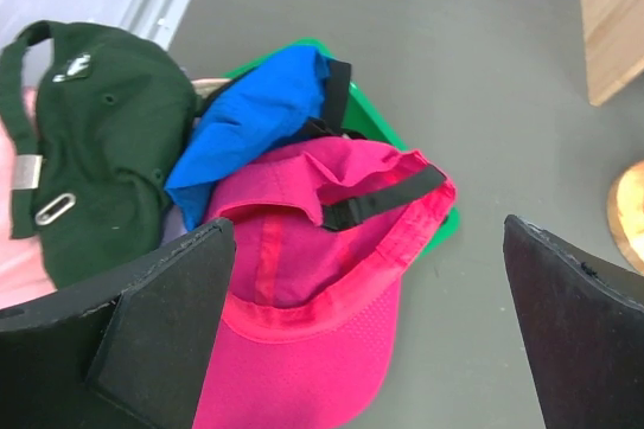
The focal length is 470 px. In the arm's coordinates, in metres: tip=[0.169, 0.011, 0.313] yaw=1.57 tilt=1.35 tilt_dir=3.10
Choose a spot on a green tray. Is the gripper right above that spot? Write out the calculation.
Green tray: pixel (364, 119)
Going straight down, the gripper lands at: (310, 327)
Error right in the picture: about 0.043 m
Error up in the picture: about 0.201 m
Picture right, in the arm's axes = (cos(yaw), sin(yaw)) = (cos(1.57), sin(1.57)) = (0.001, 1.000)
Picture up, in the arm's axes = (-sin(yaw), cos(yaw)) = (-1.000, 0.001)
Move = error right * picture right + error up * picture up = 0.043 * (0.001, 1.000) + 0.201 * (-1.000, 0.001) = (-0.201, 0.043) m
New position = tip + move = (0.169, 0.011) + (-0.201, 0.043) = (-0.032, 0.054) m
Length of the move = sqrt((-0.201)^2 + 0.043^2) = 0.206 m
Lined up (within 0.02 m)? 0.206 >= 0.02, so no
